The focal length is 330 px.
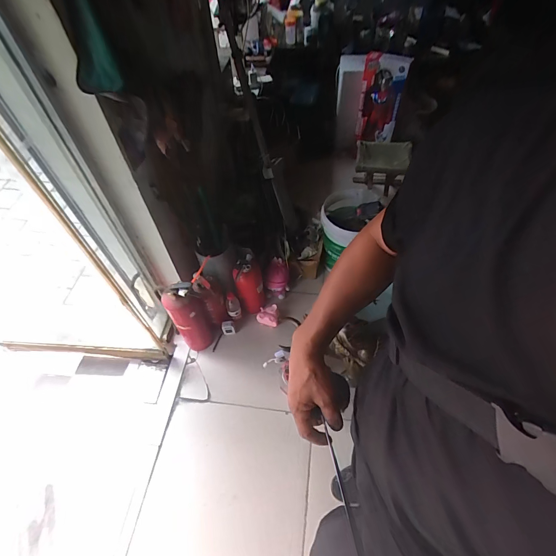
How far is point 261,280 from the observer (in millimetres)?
1558

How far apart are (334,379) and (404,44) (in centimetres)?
227.1

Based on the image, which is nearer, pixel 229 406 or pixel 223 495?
pixel 223 495

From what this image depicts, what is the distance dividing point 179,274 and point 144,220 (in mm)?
295

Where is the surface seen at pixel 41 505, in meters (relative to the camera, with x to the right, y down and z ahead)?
(-0.869, 0.835, 1.216)

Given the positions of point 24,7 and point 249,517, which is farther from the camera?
point 249,517

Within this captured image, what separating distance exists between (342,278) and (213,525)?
1.11 meters

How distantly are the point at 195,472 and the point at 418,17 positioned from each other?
2.85 meters

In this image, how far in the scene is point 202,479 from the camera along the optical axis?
1.24 meters

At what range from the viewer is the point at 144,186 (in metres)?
1.01

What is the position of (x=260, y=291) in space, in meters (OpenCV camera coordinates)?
(-0.082, 0.064, 1.551)

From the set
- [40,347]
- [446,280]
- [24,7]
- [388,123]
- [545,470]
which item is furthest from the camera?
[388,123]

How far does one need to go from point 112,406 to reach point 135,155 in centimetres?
105.4

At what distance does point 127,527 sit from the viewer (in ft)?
3.87

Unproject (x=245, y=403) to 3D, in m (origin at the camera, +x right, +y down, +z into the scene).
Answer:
(-0.135, 0.526, 1.396)

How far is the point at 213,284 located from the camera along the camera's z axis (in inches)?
55.13

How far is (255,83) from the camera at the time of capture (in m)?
1.81

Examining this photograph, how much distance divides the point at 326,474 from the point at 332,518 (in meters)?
0.51

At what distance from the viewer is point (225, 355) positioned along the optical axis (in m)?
1.52

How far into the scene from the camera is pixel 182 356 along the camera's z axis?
1.51m

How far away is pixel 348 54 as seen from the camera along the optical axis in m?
2.19

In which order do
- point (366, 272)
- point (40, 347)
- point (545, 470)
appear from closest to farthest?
point (545, 470), point (366, 272), point (40, 347)

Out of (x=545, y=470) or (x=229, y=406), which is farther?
(x=229, y=406)
